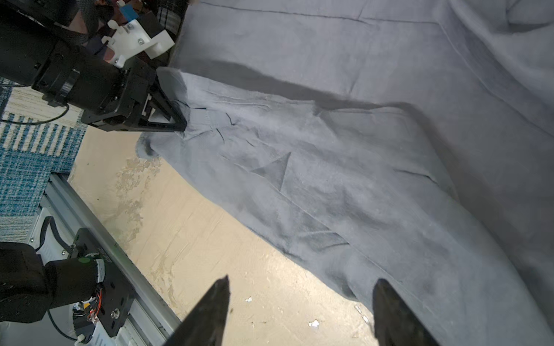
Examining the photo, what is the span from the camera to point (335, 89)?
250mm

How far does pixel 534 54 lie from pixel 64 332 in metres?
0.725

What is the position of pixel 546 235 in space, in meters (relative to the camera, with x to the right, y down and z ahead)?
(0.185, 0.041, 0.157)

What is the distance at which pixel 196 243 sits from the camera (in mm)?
347

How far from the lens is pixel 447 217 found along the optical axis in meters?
0.172

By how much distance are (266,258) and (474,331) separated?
0.188 metres

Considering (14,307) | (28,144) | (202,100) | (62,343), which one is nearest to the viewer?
(202,100)

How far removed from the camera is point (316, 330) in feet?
0.807

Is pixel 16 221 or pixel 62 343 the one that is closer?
pixel 62 343

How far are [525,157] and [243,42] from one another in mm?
327

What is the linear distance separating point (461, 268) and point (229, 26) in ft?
1.247

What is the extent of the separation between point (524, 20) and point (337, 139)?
0.172 meters

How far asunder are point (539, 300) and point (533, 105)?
0.421 ft

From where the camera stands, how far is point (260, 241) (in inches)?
11.44

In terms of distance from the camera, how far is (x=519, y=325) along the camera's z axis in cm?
14.5

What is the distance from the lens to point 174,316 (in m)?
0.355

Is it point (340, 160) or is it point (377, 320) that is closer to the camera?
point (377, 320)

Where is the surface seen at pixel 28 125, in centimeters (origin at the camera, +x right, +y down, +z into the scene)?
(-51.6, -9.6, 57.0)

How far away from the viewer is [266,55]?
0.311 meters

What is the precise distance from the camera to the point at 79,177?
0.554 meters

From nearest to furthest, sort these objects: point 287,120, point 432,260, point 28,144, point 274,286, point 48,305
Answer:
point 432,260, point 287,120, point 274,286, point 48,305, point 28,144

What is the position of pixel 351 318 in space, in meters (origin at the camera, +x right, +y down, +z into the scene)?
(0.068, 0.123, 0.229)

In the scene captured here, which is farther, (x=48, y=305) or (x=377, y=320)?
(x=48, y=305)
